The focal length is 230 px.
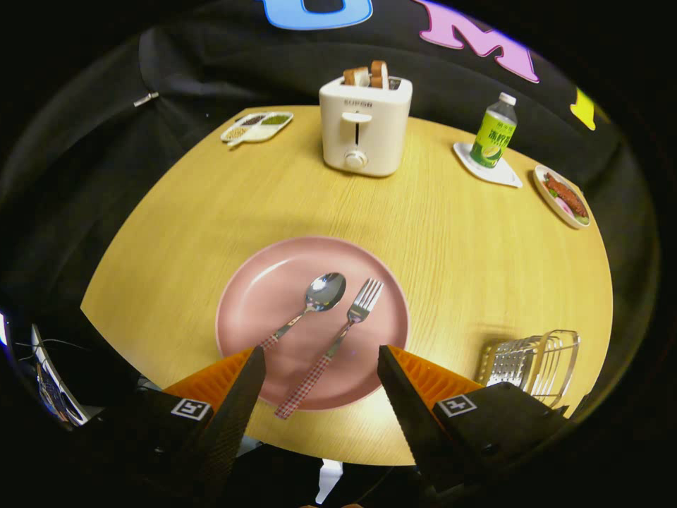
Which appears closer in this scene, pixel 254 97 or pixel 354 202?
pixel 354 202

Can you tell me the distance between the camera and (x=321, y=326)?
0.217 metres

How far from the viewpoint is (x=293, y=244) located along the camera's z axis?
9.96 inches

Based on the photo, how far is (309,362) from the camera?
7.74 inches

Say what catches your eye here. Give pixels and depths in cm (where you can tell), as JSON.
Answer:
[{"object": "pink plate", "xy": [261, 282], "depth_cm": 24.2}, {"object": "spoon", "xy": [309, 307], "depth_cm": 22.5}, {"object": "wire cutlery holder", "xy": [536, 361]}, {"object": "divided dish", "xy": [256, 127], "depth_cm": 45.7}, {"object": "fork", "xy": [337, 341], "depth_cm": 20.3}, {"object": "green bottle", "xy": [495, 132]}]

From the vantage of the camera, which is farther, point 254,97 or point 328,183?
point 254,97

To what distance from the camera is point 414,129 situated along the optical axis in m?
0.465

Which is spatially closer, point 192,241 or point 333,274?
point 333,274

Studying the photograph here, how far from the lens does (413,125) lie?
480mm

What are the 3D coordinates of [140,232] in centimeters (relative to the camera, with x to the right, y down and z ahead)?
(-35.6, -5.1, 30.4)

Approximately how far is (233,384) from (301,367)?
120 mm

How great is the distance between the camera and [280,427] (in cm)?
15.7

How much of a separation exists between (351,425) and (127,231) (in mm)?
510

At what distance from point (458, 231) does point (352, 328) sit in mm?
204

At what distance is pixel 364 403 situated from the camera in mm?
173

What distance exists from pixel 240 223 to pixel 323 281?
16.0 cm

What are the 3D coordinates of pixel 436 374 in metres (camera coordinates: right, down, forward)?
(0.053, 0.071, 0.098)

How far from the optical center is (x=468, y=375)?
7.15 inches
